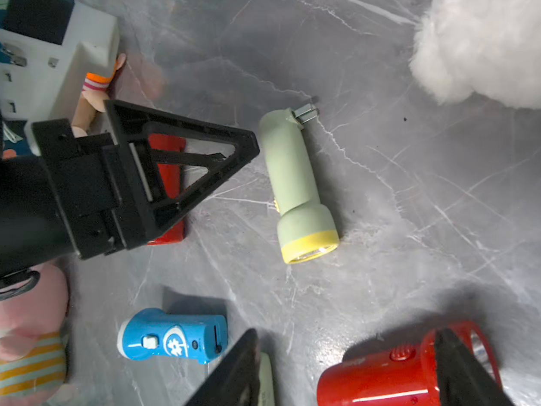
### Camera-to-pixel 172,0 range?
~43.3 centimetres

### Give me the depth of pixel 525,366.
~15.1 centimetres

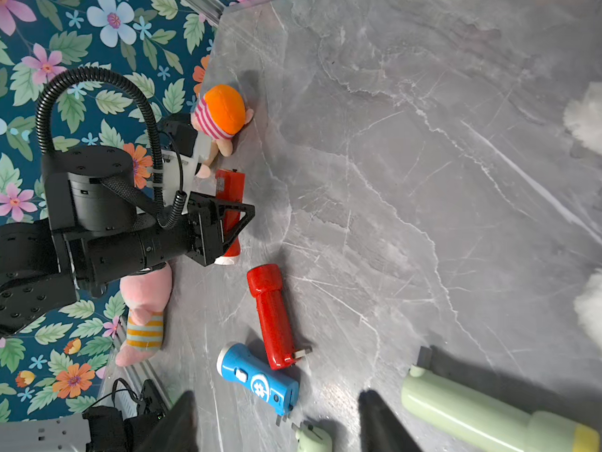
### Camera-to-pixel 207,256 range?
~34.1 centimetres

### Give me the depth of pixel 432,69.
~34.9 centimetres

